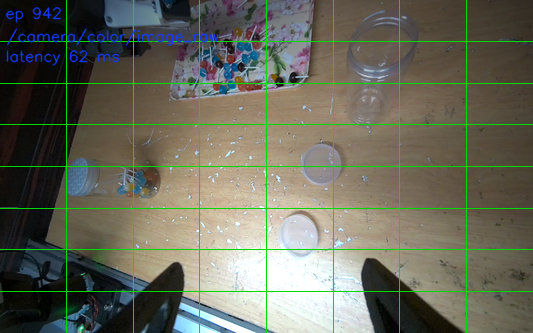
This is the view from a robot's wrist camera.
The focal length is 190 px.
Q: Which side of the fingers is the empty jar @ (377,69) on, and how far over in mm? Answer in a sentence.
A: Measured sideways from the fingers, the position of the empty jar @ (377,69) is 89 millimeters right.
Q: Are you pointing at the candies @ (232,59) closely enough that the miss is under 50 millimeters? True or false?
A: false
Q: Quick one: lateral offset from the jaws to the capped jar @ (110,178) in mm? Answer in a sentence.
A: Centering the tool tip on the capped jar @ (110,178) calls for a sideways translation of 268 millimeters left.
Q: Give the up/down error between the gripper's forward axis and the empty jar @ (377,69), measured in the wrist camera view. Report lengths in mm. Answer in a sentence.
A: Aligning the fingers with the empty jar @ (377,69), as seen in the wrist camera, takes a vertical move of 85 millimeters up.
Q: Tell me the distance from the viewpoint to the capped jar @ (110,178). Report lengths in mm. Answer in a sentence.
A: The distance from the camera to the capped jar @ (110,178) is 309 millimeters.
